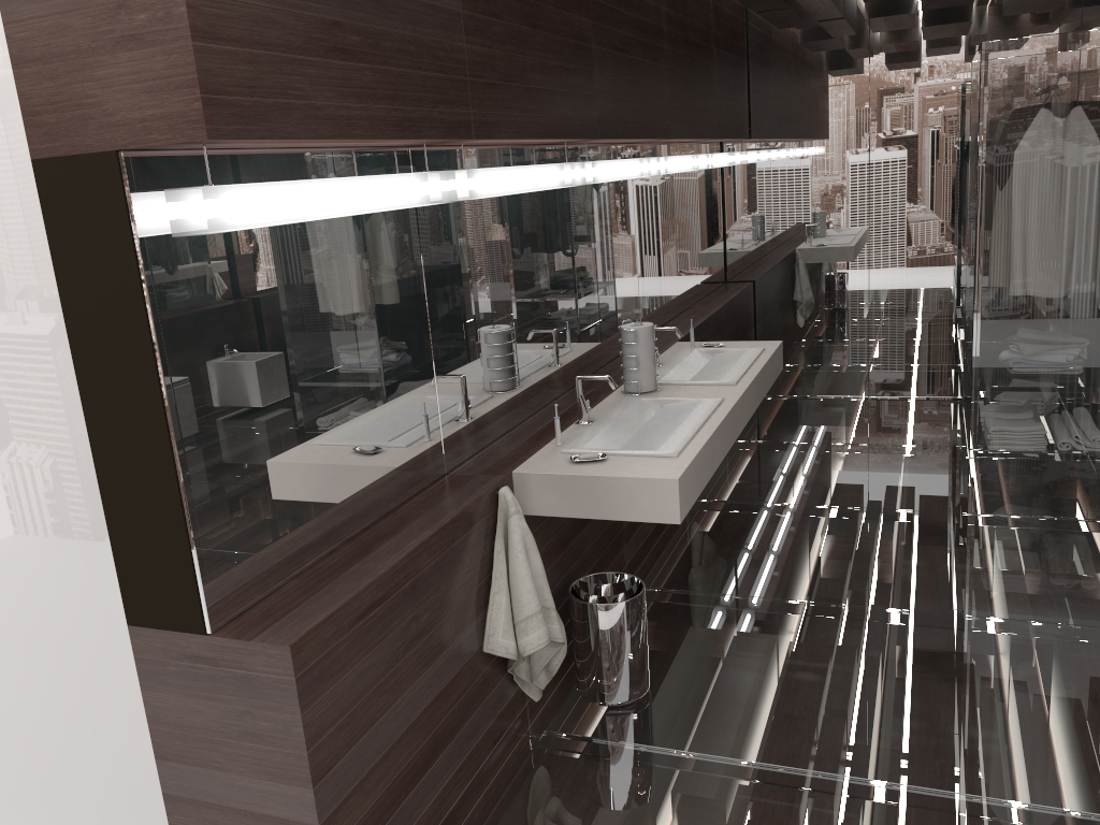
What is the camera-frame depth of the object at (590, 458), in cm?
278.0
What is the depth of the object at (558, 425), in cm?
294.3
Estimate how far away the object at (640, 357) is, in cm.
354.6
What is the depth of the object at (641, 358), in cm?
355.2
